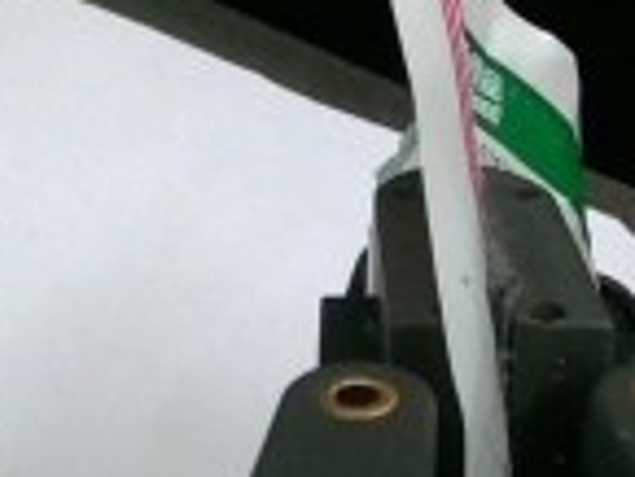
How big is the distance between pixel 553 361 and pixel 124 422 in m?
0.299

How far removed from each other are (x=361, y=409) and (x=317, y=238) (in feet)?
1.244

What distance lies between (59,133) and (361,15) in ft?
3.242

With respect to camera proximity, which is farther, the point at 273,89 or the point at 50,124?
the point at 273,89

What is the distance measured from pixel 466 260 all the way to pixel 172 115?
433 mm

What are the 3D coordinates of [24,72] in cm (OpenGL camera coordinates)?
(-15.4, 8.8, -50.5)

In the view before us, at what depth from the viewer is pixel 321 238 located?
0.455 m

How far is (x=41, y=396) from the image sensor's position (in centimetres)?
36.3

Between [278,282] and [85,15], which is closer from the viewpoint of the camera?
[278,282]

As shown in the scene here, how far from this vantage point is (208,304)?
0.412 m

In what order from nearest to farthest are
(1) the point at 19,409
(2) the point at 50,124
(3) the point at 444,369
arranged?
1. (3) the point at 444,369
2. (1) the point at 19,409
3. (2) the point at 50,124

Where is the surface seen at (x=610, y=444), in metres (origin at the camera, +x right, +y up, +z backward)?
(0.021, -0.015, -0.069)

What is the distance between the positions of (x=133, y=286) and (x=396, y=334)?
1.107 feet

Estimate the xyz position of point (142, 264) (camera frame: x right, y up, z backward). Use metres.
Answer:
(-0.075, -0.011, -0.420)

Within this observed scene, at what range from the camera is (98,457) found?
348 millimetres

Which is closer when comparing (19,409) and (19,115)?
(19,409)

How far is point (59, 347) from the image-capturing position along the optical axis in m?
0.380

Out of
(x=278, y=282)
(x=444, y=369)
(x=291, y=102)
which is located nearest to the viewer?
(x=444, y=369)

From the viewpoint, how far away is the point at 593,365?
8.2cm

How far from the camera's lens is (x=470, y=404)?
0.081m

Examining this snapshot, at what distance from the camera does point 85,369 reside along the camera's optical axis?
1.231 ft

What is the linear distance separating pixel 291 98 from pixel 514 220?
0.440 m

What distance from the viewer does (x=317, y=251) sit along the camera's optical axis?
0.448 m
